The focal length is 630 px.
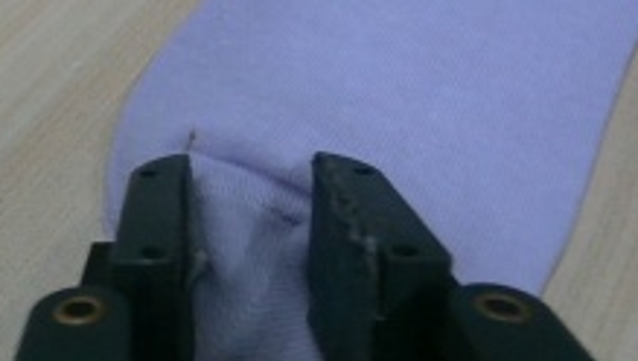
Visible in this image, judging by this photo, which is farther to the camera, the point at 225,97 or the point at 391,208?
the point at 225,97

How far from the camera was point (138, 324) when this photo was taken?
71 millimetres

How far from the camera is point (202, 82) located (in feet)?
0.390

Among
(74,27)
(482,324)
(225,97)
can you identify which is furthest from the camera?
(74,27)

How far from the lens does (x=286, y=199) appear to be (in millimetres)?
102

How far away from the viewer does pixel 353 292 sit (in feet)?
0.257

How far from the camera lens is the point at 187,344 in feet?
0.248

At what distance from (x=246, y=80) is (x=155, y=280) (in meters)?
0.058

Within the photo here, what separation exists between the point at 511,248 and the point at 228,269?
0.044 meters

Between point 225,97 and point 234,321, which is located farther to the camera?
point 225,97

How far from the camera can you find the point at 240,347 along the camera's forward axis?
0.292 feet

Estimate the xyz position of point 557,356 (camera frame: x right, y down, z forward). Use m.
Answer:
(0.022, 0.016, 0.065)

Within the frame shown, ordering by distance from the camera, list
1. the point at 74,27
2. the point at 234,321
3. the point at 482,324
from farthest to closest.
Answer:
the point at 74,27 > the point at 234,321 > the point at 482,324

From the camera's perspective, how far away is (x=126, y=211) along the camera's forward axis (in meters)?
0.080

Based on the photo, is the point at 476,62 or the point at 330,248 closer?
the point at 330,248

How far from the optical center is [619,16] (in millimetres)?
145

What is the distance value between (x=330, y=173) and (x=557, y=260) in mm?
51

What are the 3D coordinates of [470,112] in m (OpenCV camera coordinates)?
(0.026, -0.012, 0.117)

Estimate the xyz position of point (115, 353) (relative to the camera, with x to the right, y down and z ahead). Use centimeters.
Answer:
(-2.0, 1.7, 5.9)

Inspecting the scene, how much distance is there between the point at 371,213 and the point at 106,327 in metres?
0.035

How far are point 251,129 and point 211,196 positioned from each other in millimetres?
16

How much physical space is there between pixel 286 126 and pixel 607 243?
0.063m

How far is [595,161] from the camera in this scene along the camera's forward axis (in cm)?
13.4
